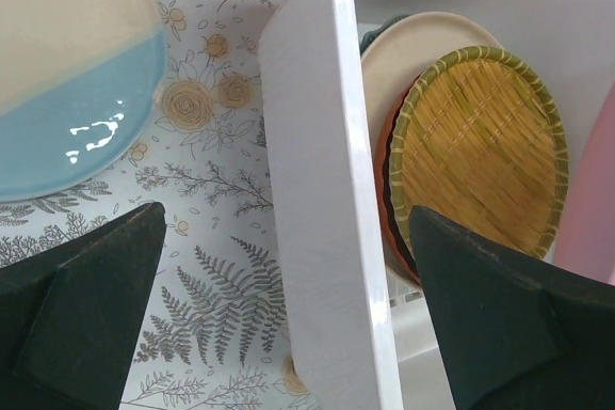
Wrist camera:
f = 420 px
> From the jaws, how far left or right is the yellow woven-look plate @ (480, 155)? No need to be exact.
143 millimetres right.
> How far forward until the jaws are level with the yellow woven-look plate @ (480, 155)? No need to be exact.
Approximately 123 millimetres.
